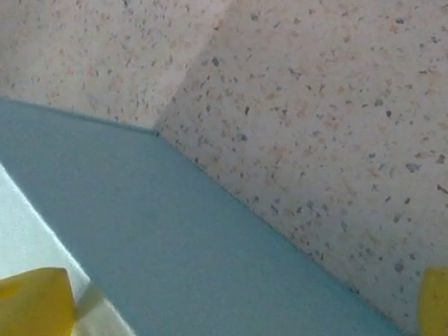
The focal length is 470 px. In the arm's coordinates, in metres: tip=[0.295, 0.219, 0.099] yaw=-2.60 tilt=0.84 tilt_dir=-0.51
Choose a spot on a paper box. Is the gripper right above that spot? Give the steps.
Paper box: pixel (151, 244)
Where the gripper would land: (365, 264)
Gap right in the image ≈ -0.033 m
Gap up in the image ≈ 0.008 m
Image right, in the arm's axes = (cos(yaw), sin(yaw)) = (cos(-2.60), sin(-2.60)) = (-0.857, -0.516)
Image up, in the arm's axes = (-sin(yaw), cos(yaw)) = (0.516, -0.857)
Move = gap right × image right + gap up × image up = -0.033 × (-0.857, -0.516) + 0.008 × (0.516, -0.857) = (0.032, 0.010) m
Goal = tip + move = (0.295, 0.219) + (0.032, 0.010) = (0.327, 0.229) m
Distance to move = √(0.032² + 0.010²) = 0.034 m
Lined up (within 0.02 m)? 0.034 ≥ 0.02, so no
